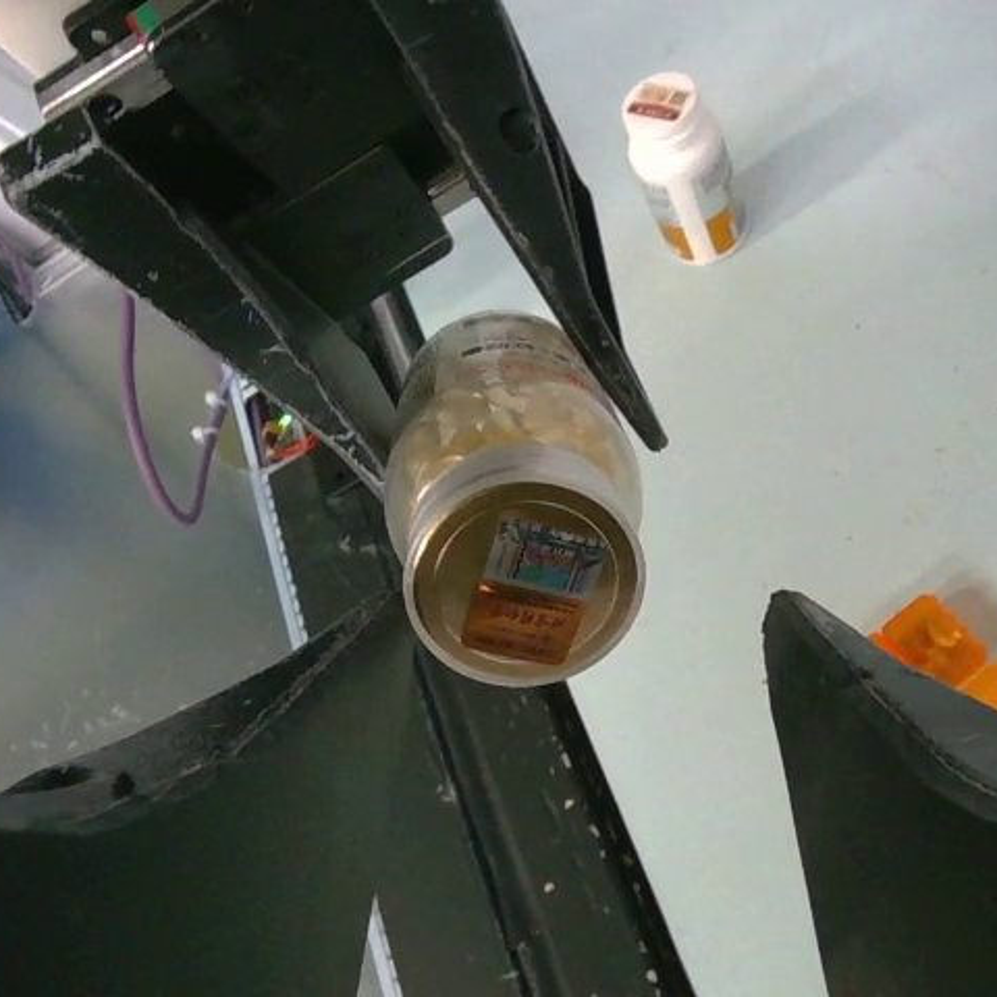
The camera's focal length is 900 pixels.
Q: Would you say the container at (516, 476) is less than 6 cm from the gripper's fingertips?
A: Yes
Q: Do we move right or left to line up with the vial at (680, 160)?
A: Right
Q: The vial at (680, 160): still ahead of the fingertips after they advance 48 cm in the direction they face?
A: No
